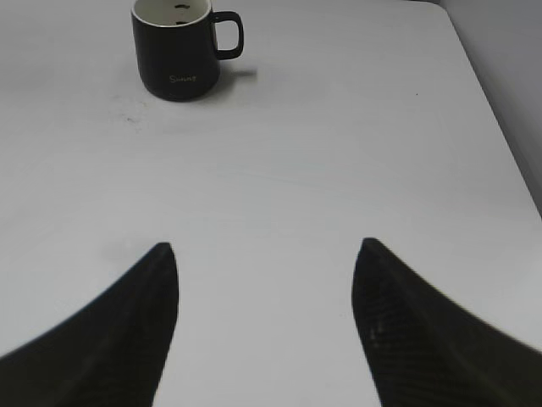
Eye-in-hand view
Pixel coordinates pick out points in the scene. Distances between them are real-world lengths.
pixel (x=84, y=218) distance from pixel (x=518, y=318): 0.367 m
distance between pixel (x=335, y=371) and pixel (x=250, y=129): 0.246 m
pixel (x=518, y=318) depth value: 0.334 m
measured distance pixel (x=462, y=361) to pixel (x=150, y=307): 0.064 m
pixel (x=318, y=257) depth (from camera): 0.354 m
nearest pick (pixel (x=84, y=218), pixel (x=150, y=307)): pixel (x=150, y=307)
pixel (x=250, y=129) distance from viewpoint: 0.435 m
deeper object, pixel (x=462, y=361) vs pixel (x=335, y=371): pixel (x=335, y=371)
